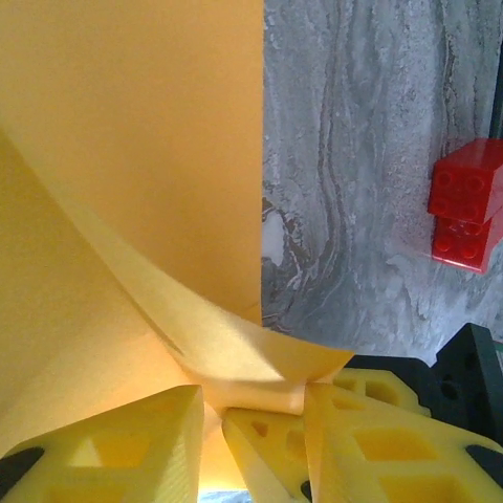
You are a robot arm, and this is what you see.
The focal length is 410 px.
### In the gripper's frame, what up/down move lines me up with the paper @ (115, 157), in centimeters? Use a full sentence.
In the gripper's own frame, the vertical correction needed to align with the paper @ (115, 157) is 5.2 cm up.

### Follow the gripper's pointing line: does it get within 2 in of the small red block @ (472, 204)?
No

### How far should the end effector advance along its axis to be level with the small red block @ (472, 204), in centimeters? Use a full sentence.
The gripper's remaining advance to be level with the small red block @ (472, 204) is 14.9 cm.

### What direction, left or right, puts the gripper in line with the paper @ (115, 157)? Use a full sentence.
Aligning the TCP with the paper @ (115, 157) requires a shift to the left.

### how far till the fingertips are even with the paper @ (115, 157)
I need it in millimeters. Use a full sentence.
Along the tool axis, the paper @ (115, 157) sits beyond the tool tip by 17 mm.

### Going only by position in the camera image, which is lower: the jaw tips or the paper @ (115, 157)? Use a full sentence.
The jaw tips are lower in the camera image.

